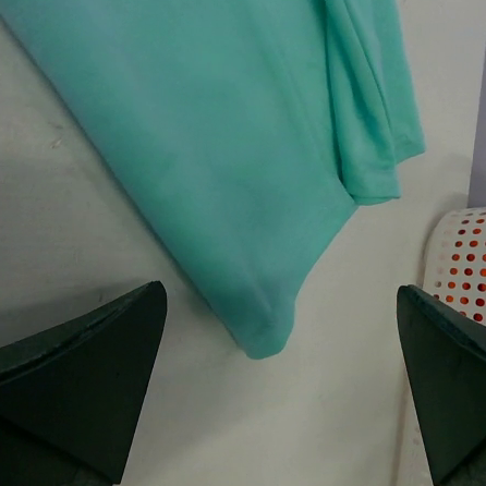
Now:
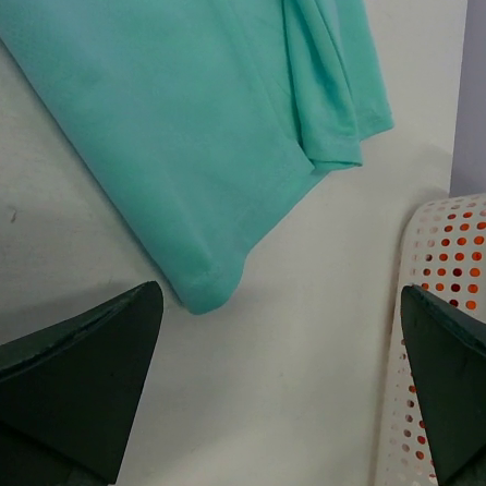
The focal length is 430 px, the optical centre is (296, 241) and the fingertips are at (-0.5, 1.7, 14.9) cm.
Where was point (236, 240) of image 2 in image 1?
[286, 284]
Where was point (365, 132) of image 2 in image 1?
[399, 158]
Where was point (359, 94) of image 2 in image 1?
[394, 122]
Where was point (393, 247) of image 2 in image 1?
[418, 257]
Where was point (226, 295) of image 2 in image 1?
[282, 342]
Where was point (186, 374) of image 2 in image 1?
[242, 409]
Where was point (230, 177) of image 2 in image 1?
[280, 224]
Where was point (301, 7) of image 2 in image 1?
[345, 47]
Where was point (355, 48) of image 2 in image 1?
[392, 76]
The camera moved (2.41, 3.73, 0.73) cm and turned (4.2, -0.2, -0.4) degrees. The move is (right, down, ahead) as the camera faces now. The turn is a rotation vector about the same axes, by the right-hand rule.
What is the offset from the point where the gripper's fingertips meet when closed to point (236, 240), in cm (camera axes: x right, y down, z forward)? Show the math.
Match in image 1: (286, 284)
Lens distortion: small
Corrected for the turn = (286, 284) rotated by (-4.2, 0.2, 0.4) degrees = (287, 316)
Shift in y = 316 - 240 = 76 px
Pixels from centre = 316 - 241 = 75 px
Depth = (focal length * move down - pixels from centre * move ahead) / shift = (430 * 3.73 - 75 * 0.73) / 76 = (1603.9 - 54.75) / 76 = 1549.15 / 76 = 20.4 cm
Right of the camera = (x - centre x) * depth / focal length = (236 - 296) * 20.4 / 430 = -2.8 cm
Down from the camera = (y - centre y) * depth / focal length = (240 - 241) * 20.4 / 430 = 0.0 cm
Offset = (right, down, depth) - fingertips = (-2.8, 0.0, 20.4) - (-0.5, 1.7, 14.9) = (-2.3, -1.7, 5.5) cm
Between the fingers? no
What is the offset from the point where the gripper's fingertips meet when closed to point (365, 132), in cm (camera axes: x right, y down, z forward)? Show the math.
Match in image 1: (399, 158)
Lens distortion: small
Corrected for the turn = (399, 158) rotated by (-4.2, 0.2, 0.4) degrees = (400, 191)
Shift in y = 191 - 132 = 59 px
Pixels from centre = 191 - 241 = -50 px
Depth = (focal length * move down - pixels from centre * move ahead) / shift = (430 * 3.73 - (-50) * 0.73) / 59 = (1603.9 - (-36.5)) / 59 = 1640.4 / 59 = 27.8 cm
Right of the camera = (x - centre x) * depth / focal length = (365 - 296) * 27.8 / 430 = 4.5 cm
Down from the camera = (y - centre y) * depth / focal length = (132 - 241) * 27.8 / 430 = -7.0 cm
Offset = (right, down, depth) - fingertips = (4.5, -7.0, 27.8) - (-0.5, 1.7, 14.9) = (5.0, -8.7, 12.9) cm
Between the fingers? no
